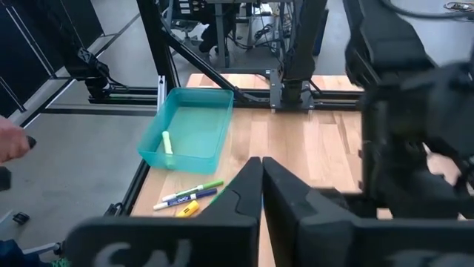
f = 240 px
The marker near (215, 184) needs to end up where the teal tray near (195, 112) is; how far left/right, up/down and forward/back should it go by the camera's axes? Left by 3.1 inches, up by 6.9 inches and forward by 7.7 inches.
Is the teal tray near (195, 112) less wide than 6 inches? No.
